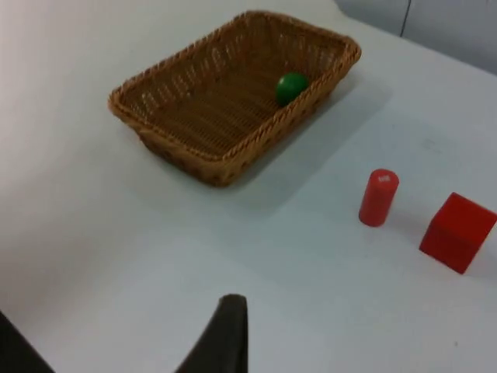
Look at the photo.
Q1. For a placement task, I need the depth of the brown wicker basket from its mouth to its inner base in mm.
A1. 56

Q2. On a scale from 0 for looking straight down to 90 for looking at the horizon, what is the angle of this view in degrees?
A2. 43

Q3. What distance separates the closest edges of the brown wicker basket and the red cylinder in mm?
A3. 120

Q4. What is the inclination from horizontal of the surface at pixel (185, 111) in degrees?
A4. 0

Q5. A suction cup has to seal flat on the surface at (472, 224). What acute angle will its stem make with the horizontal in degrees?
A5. 89

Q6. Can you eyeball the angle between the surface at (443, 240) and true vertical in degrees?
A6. 2

